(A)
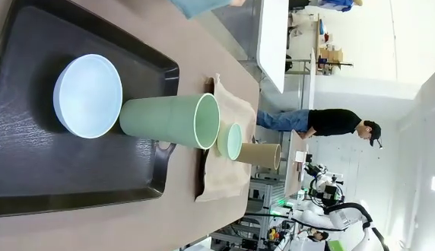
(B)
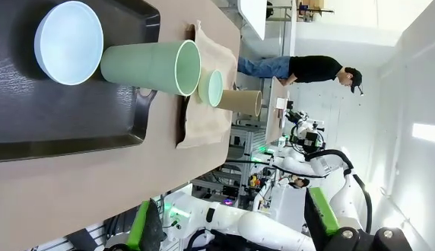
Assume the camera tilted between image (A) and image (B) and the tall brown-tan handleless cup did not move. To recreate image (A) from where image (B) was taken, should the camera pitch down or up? Up
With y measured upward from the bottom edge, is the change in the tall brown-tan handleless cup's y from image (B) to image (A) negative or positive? Negative
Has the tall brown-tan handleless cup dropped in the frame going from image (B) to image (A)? Yes
